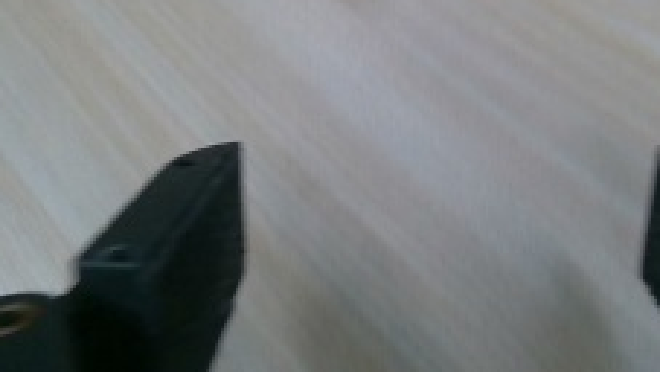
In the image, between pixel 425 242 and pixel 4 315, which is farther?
pixel 425 242

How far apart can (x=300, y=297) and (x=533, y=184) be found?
0.052m

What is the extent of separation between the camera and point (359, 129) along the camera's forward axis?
0.136 meters

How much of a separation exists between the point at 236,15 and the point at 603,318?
0.104m

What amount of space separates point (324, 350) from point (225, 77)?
0.064 metres

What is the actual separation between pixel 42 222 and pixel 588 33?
126 mm

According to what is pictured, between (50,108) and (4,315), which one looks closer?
(4,315)

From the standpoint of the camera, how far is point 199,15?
151mm

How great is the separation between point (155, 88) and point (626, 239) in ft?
0.346

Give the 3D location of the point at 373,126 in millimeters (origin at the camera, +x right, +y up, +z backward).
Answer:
(10, 13, -136)

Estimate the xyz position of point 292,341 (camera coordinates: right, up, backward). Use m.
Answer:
(-0.007, -0.029, -0.121)

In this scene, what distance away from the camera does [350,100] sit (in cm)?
13.9

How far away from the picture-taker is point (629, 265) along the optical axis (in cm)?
12.0

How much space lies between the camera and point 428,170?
13.1cm

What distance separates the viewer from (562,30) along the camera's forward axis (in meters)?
0.141

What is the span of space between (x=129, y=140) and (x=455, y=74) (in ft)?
0.239

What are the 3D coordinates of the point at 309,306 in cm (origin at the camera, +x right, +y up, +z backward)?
(-0.4, -2.3, -12.3)

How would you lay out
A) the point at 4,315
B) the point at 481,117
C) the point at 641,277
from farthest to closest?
the point at 481,117
the point at 641,277
the point at 4,315

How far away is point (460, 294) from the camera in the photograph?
0.398 feet

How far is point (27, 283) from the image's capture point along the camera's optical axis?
0.428 ft

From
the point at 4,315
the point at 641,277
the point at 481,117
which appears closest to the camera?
the point at 4,315

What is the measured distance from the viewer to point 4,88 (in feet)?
0.486
